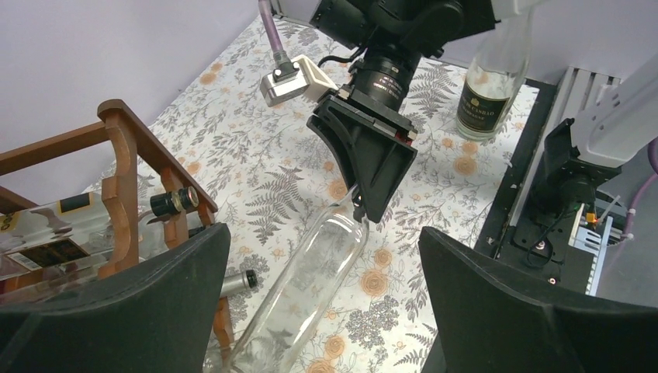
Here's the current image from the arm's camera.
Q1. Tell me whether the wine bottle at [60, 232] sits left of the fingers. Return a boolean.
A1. True

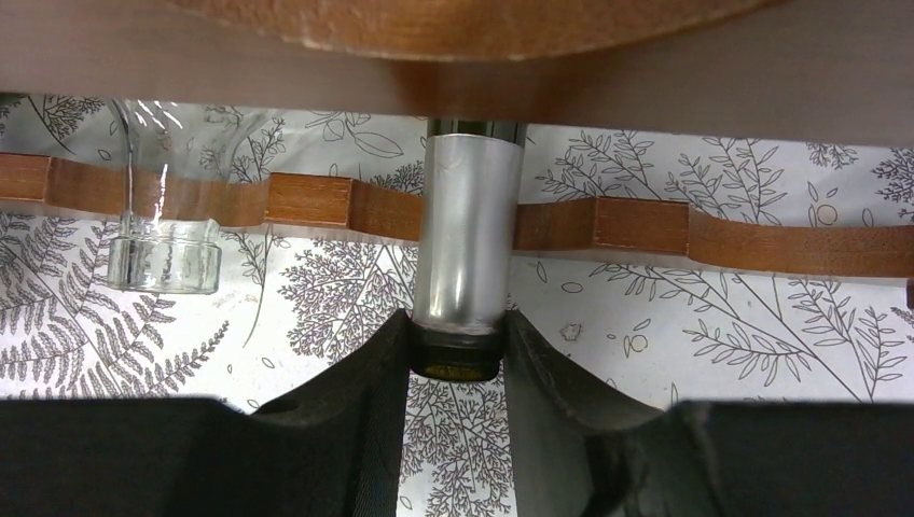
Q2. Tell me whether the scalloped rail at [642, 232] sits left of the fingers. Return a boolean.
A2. False

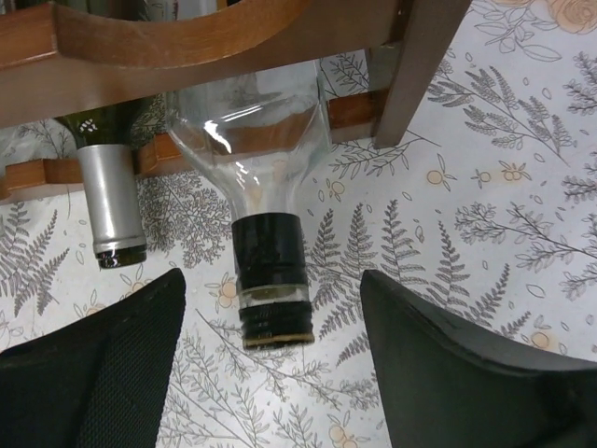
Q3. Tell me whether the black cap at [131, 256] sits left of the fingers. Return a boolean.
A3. True

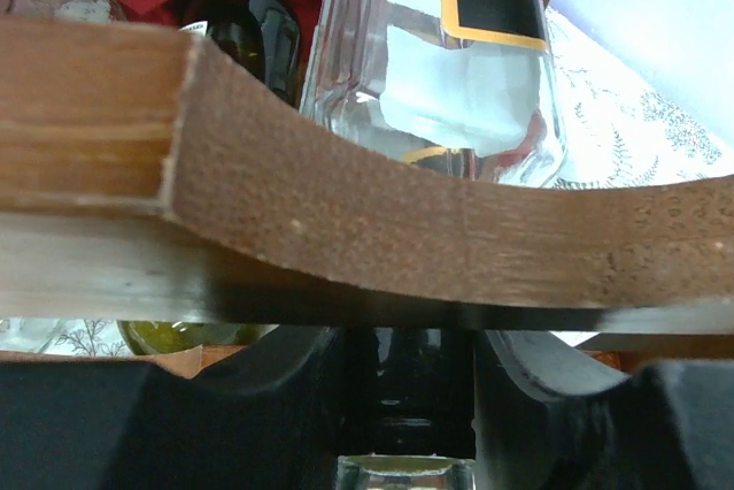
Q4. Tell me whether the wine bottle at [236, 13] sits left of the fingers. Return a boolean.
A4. True

